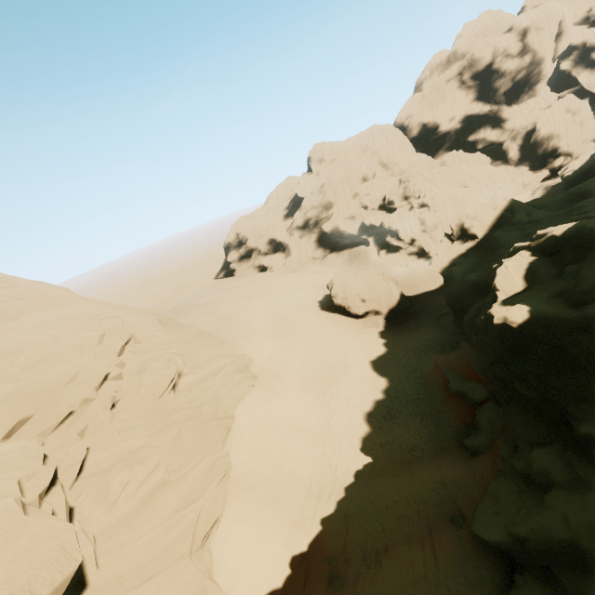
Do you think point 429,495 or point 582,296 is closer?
point 582,296

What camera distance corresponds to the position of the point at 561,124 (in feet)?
239

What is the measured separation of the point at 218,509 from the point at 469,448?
46.2ft

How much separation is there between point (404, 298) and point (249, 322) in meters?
19.9

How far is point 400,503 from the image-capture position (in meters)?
15.7

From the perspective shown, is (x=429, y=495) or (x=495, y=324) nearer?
(x=495, y=324)

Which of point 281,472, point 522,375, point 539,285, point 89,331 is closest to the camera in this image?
point 522,375

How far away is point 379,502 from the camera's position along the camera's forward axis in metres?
16.0

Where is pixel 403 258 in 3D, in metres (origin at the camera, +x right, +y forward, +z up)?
(18.46, 51.59, 6.69)

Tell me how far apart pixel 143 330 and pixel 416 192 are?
2070 inches

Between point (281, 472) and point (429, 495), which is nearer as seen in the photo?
point (429, 495)

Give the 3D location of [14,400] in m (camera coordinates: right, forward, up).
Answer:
(-10.47, 11.01, -3.80)

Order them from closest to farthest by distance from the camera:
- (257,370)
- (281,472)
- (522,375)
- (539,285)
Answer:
(522,375), (539,285), (281,472), (257,370)

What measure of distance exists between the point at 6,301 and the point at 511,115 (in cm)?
10426

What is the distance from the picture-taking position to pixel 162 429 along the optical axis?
16109 mm

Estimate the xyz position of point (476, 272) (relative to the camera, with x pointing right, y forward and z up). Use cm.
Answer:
(1290, 2144, 178)

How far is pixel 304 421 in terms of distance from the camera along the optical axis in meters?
23.1

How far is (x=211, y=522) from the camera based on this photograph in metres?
12.5

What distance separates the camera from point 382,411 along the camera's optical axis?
2342cm

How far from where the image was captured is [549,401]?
1188 cm

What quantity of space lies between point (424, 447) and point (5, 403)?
850 inches

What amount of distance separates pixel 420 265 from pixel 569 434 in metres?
39.6

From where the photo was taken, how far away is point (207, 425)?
18.4 metres
